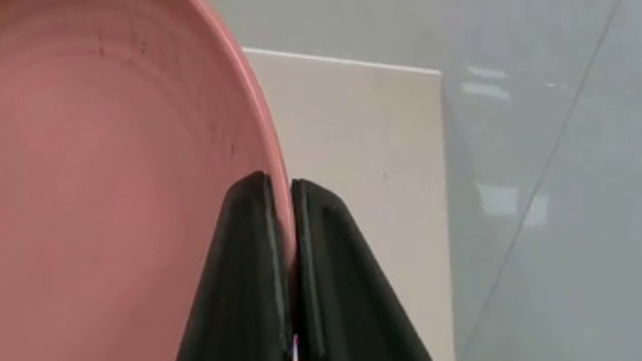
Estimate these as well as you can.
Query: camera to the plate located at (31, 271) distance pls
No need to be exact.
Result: 183 mm
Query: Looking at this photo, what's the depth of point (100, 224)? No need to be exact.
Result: 174 mm
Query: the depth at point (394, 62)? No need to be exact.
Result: 762 mm
